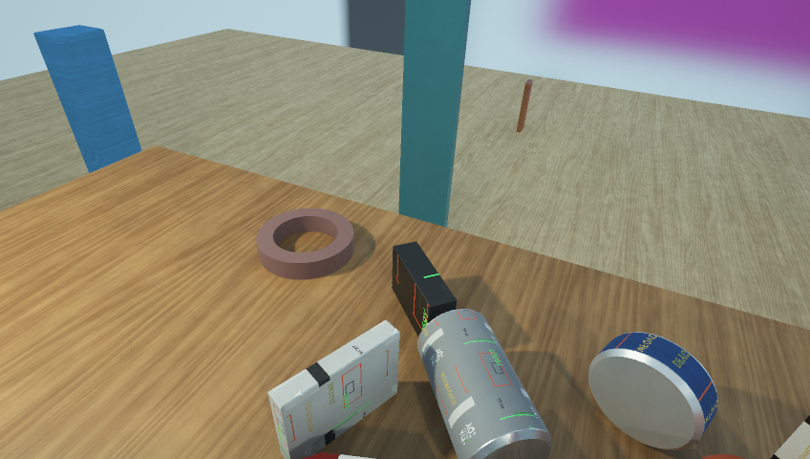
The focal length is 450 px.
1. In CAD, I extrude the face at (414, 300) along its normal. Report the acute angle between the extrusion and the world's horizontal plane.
about 0°
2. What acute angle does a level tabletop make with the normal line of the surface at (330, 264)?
about 0°
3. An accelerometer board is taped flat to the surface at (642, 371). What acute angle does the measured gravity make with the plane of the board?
about 0°
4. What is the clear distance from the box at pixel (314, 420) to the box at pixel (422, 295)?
about 2 in
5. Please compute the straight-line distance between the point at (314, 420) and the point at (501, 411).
about 5 in
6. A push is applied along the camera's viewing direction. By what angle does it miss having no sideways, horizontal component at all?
about 56°
